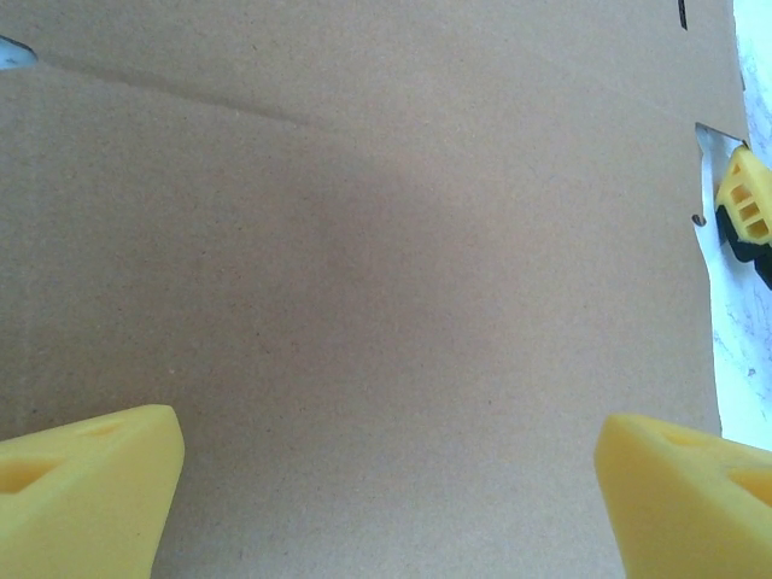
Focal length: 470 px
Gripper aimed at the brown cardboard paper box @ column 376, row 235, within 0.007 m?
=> No.
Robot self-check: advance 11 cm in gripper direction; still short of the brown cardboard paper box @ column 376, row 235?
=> No.
